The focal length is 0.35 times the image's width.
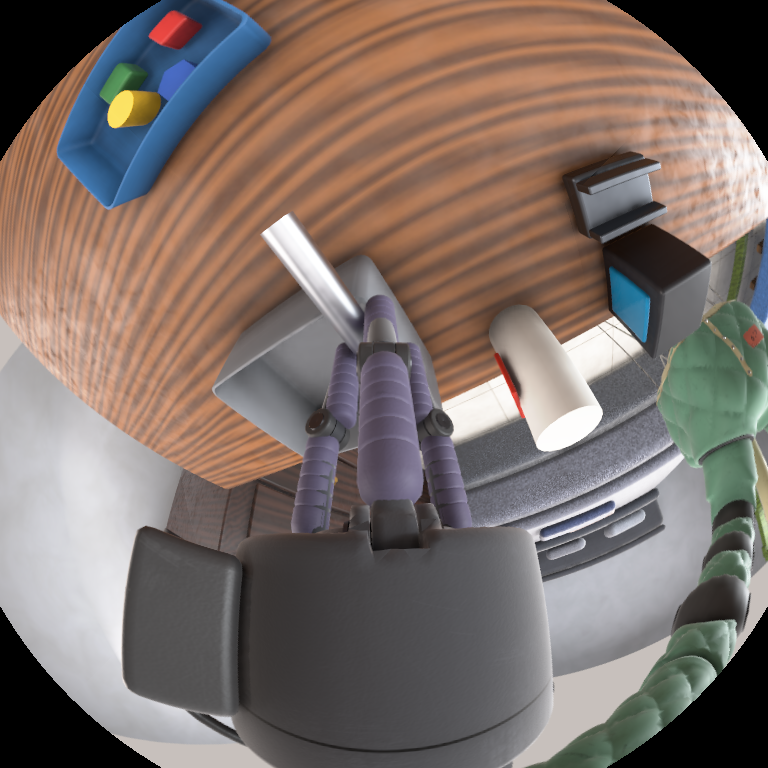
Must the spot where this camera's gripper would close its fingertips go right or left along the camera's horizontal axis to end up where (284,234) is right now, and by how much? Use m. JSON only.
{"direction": "left", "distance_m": 0.034}

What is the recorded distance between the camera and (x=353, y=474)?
1439 millimetres

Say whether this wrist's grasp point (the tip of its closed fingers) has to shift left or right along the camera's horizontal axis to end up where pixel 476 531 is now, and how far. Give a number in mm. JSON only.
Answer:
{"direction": "right", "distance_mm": 18}

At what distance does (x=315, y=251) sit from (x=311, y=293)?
0.058 feet

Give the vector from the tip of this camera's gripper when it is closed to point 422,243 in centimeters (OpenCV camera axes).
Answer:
(3.4, -9.8, 6.4)

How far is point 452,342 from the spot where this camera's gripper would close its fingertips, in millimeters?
161

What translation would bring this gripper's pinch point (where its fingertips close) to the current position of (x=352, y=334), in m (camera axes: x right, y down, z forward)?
(-0.012, -0.006, -0.012)

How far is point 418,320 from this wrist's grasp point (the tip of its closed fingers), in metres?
0.133

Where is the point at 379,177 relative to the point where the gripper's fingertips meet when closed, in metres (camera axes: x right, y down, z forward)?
(-0.001, -0.134, 0.024)

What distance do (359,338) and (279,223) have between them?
0.201 feet

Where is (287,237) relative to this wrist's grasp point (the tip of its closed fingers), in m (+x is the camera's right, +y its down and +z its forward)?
(-0.033, -0.038, -0.046)

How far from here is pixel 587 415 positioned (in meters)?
0.154

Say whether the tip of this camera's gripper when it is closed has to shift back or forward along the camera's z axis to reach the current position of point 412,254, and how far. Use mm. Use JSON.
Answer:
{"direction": "forward", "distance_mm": 72}

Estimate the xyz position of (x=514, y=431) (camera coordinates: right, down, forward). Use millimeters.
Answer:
(907, 330, 1688)

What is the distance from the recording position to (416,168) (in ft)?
0.489

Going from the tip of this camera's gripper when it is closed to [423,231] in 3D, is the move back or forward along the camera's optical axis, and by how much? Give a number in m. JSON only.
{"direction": "forward", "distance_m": 0.057}

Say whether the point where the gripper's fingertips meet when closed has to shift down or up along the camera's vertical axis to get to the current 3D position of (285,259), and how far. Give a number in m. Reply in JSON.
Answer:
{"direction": "up", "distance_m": 0.032}

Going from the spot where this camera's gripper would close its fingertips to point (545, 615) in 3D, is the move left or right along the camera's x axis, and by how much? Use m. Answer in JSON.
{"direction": "right", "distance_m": 0.036}

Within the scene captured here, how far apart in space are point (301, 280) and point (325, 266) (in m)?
0.011

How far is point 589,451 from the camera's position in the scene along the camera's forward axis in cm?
132.4
